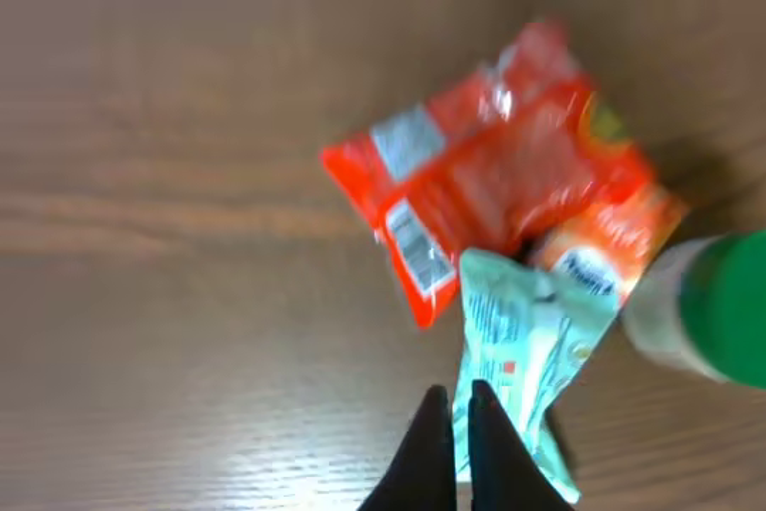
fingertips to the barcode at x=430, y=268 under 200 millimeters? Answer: Yes.
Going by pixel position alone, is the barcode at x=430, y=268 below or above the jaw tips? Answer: The barcode at x=430, y=268 appears above the jaw tips in the image.
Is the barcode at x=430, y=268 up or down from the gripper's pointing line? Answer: It's down.
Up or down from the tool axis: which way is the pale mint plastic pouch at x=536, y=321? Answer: You'd move down.
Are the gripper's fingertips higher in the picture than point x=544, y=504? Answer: Yes.
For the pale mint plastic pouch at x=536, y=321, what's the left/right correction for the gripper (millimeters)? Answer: Roughly 40 millimeters to the right.
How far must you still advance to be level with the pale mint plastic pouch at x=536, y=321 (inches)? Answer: Estimated 4.3 inches.
